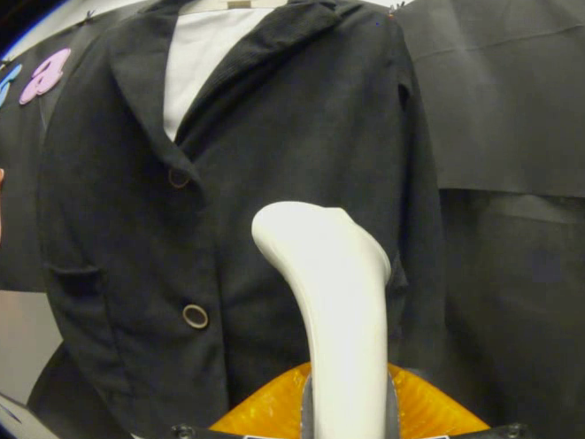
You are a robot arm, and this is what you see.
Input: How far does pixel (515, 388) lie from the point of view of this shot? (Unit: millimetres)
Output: 292
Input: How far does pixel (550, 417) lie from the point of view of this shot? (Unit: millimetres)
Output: 198
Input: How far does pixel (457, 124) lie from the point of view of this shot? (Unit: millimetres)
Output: 453
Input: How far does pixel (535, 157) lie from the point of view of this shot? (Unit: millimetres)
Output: 299
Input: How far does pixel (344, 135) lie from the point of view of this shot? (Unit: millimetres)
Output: 223
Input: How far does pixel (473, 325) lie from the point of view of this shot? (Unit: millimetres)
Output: 413
